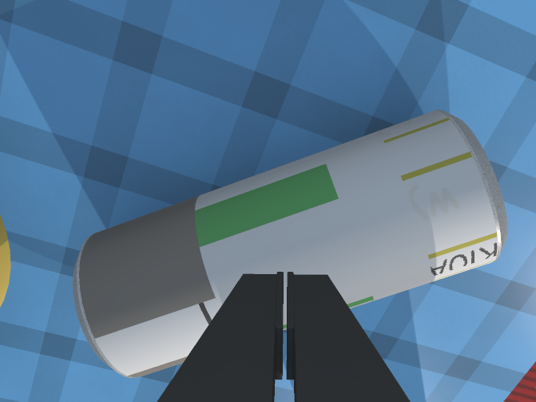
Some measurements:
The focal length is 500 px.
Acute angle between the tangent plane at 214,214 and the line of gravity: 20°
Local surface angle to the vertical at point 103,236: 2°
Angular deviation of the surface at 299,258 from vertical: 67°
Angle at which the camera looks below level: 63°
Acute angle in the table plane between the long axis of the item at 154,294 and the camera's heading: 74°
